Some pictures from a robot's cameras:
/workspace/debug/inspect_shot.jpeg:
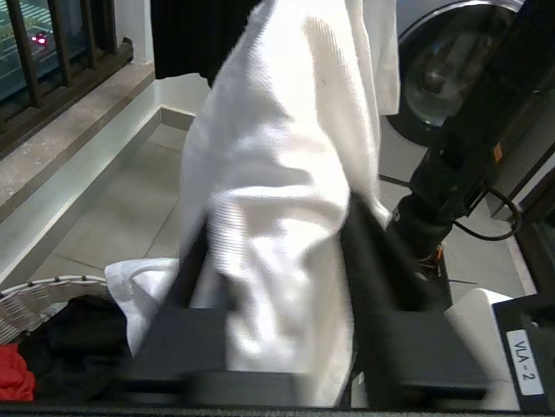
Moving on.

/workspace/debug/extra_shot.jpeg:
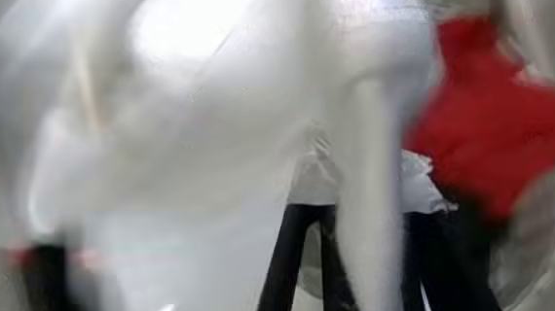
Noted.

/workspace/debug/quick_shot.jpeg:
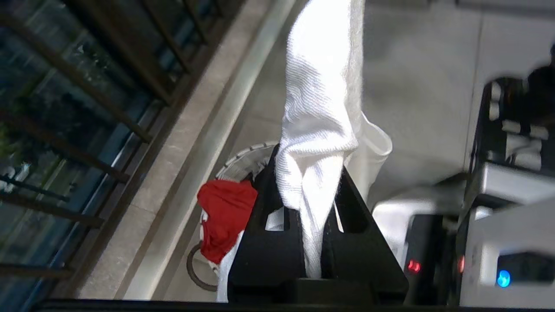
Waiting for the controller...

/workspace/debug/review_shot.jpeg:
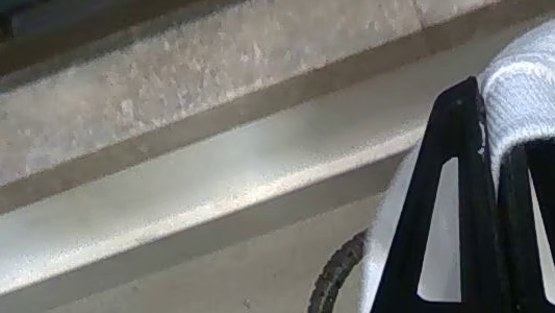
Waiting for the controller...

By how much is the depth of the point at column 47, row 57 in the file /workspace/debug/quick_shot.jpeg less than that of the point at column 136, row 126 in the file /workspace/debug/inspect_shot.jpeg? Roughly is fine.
81 centimetres
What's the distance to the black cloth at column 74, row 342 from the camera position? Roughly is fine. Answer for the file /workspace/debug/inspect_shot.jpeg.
55 centimetres
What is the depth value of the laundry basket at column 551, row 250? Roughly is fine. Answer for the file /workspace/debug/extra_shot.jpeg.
67 centimetres
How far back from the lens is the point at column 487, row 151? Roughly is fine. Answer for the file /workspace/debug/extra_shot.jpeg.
65 centimetres
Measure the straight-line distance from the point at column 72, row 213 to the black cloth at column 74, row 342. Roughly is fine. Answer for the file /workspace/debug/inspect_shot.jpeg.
62 centimetres
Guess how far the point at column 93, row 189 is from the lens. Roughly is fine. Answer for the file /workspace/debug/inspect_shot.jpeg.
115 centimetres
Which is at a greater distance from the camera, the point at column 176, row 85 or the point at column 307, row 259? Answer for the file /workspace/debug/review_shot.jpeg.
the point at column 307, row 259
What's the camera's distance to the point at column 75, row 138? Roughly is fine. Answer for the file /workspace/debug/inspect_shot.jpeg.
95 centimetres
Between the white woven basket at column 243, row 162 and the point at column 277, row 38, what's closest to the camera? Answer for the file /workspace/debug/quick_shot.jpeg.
the white woven basket at column 243, row 162
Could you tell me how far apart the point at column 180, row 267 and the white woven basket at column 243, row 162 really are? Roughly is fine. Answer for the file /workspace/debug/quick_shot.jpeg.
49 centimetres
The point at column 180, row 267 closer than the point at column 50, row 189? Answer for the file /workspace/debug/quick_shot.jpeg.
no
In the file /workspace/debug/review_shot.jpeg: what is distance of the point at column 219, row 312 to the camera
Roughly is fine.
81 centimetres
